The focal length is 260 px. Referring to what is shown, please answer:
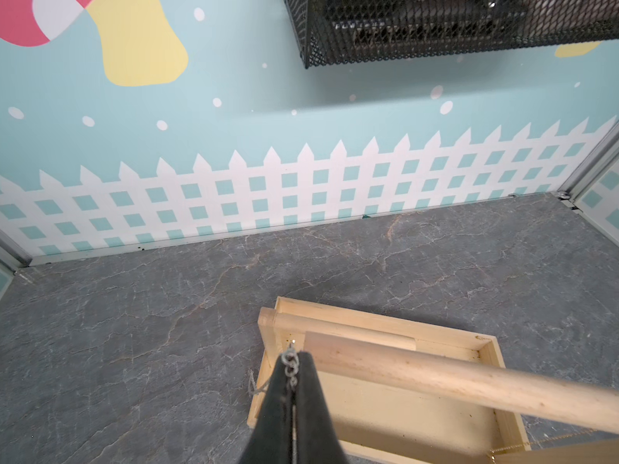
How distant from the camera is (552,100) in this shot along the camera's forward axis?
48.7 centimetres

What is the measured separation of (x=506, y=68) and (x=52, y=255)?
0.855 metres

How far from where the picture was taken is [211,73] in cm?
33.6

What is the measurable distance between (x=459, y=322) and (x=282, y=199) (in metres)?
0.353

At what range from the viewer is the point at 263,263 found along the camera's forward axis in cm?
46.9

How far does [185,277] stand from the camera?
1.449 ft

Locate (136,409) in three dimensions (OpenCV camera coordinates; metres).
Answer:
(-0.221, 0.212, 0.319)

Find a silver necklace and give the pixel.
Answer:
[291, 367]

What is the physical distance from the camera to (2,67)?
0.278 m

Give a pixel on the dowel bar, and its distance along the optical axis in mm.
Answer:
(477, 385), 135 mm

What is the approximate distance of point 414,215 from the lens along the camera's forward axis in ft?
1.852

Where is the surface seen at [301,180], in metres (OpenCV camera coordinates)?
(-0.017, -0.092, 0.490)

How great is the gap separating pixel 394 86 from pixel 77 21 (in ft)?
1.373

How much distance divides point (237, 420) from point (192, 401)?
0.065 m

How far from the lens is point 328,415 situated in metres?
0.068

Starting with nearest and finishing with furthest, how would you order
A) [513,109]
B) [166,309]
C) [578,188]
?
[166,309] → [513,109] → [578,188]

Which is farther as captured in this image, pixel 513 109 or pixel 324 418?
pixel 513 109

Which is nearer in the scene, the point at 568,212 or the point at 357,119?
the point at 357,119

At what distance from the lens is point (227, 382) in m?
0.344
